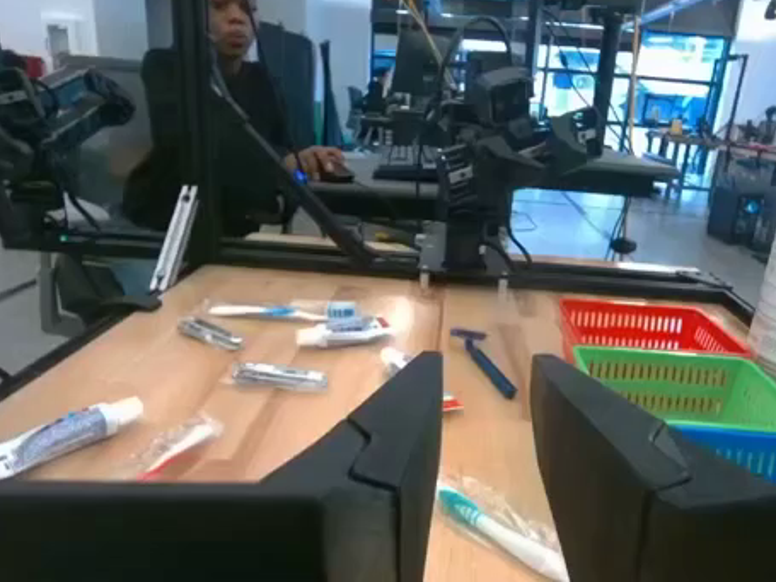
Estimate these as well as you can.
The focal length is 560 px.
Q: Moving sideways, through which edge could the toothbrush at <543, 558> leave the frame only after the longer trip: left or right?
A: left
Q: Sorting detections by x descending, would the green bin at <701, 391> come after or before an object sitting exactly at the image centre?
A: before
